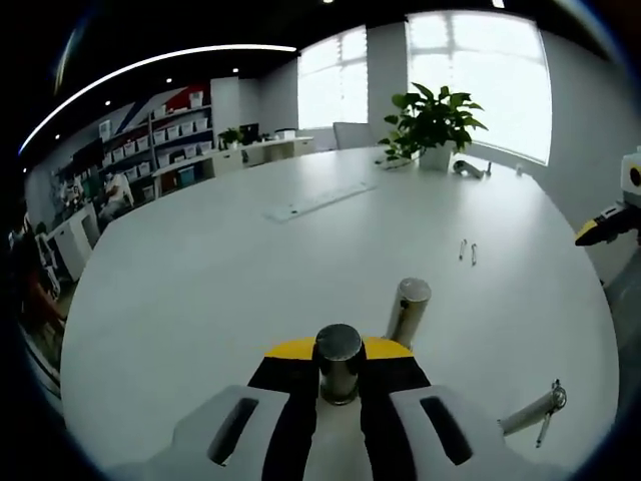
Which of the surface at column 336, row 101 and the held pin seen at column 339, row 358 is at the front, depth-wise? Looks like the held pin seen at column 339, row 358.
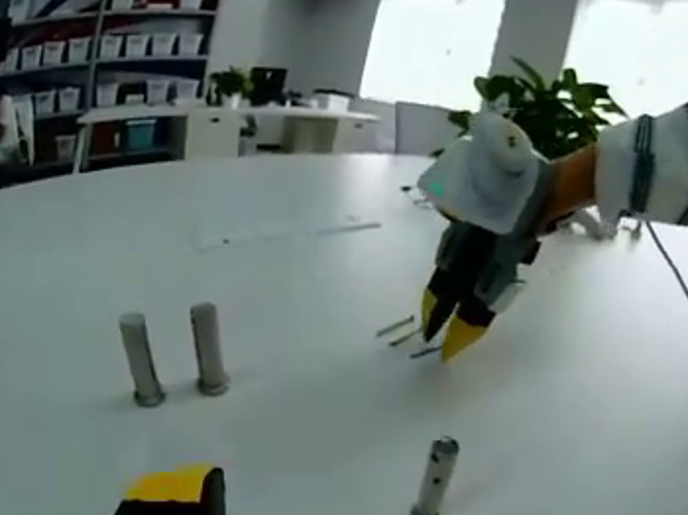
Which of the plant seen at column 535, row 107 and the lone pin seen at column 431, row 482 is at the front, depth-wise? Looks like the lone pin.
